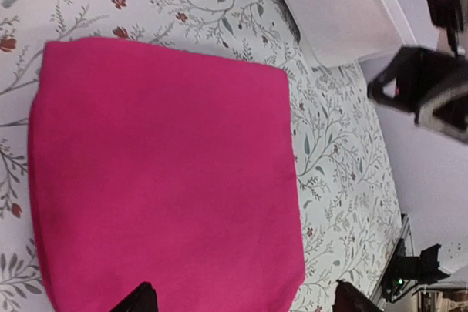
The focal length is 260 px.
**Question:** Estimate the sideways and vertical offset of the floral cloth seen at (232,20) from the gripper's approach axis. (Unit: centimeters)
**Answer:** Left: 1.8 centimetres and up: 12.4 centimetres

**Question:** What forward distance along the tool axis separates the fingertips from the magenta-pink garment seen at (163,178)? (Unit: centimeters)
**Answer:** About 11.2 centimetres

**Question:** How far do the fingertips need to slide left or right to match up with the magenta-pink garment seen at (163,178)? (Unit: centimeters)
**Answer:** Left: 6.4 centimetres

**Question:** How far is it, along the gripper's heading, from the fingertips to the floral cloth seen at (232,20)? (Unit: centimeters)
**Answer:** About 30.3 centimetres

